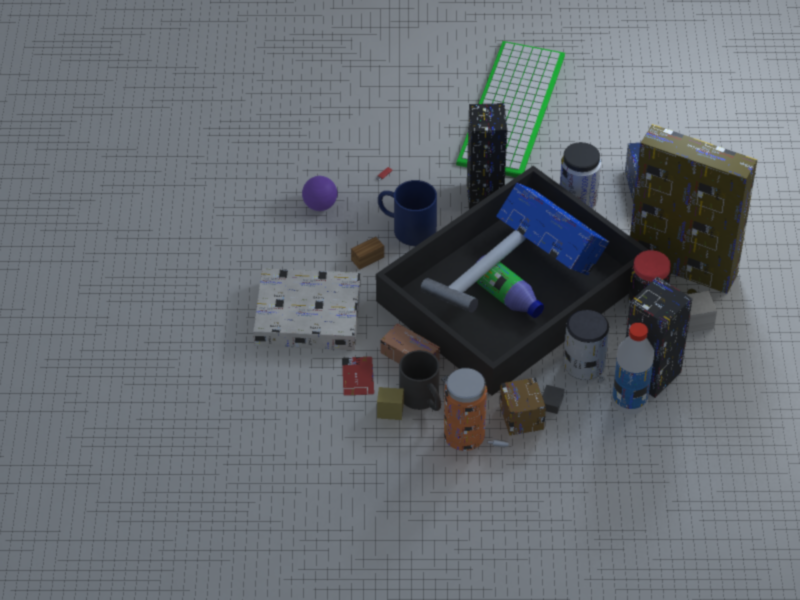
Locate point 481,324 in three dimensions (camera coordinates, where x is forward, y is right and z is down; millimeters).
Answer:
(3869, 146, 44)

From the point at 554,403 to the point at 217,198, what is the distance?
799 millimetres

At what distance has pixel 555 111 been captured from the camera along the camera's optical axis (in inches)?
166.71

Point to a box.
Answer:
(307, 309)

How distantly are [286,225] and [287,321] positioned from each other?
0.901ft

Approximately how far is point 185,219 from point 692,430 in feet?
3.401

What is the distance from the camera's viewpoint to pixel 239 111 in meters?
4.237

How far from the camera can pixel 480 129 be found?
3.901m

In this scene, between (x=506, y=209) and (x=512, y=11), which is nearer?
(x=506, y=209)

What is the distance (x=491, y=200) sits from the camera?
13.038 feet

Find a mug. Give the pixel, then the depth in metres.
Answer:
(412,211), 3.929 metres

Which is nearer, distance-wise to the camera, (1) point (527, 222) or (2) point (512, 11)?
(1) point (527, 222)

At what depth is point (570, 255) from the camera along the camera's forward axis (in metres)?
3.852

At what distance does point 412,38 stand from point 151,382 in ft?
3.311

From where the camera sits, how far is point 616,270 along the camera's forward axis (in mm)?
3953

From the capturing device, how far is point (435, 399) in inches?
145.10

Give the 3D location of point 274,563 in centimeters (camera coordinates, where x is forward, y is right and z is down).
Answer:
(353.4, -20.6, 43.2)

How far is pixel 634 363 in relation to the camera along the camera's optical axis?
3.635 m

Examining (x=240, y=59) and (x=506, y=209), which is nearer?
(x=506, y=209)
